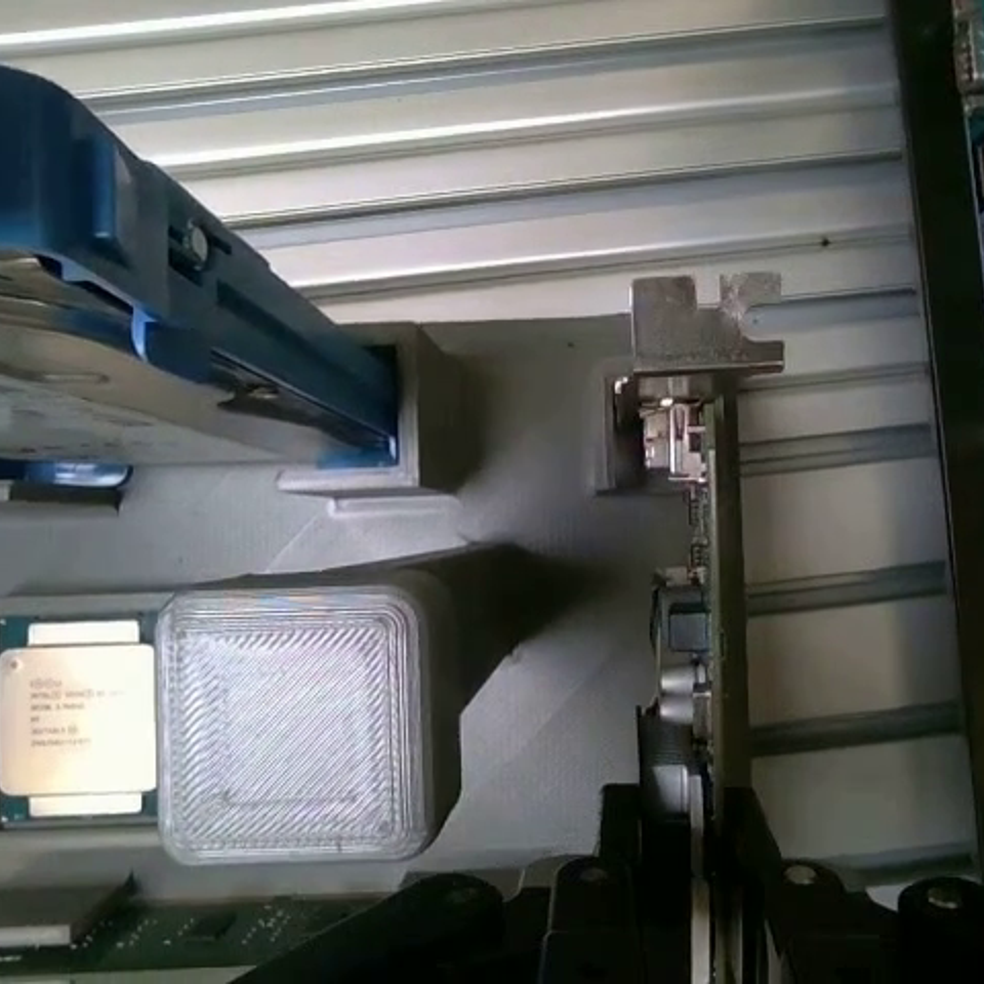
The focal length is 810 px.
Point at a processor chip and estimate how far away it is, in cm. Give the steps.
Location: (76, 706)
Edge pixels: (73, 647), (79, 800)
Size in pixels = √((79 - 73)² + (800 - 647)²) = 153 px
True size ≈ 3.8 cm
Depth = focal length × true size / size in pixels = 810 × 3.8 / 153 = 20.1 cm
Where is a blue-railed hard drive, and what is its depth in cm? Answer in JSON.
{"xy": [132, 337], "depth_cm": 9.2}
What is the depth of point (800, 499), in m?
0.223
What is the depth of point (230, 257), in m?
0.106
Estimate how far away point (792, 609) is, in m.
0.222
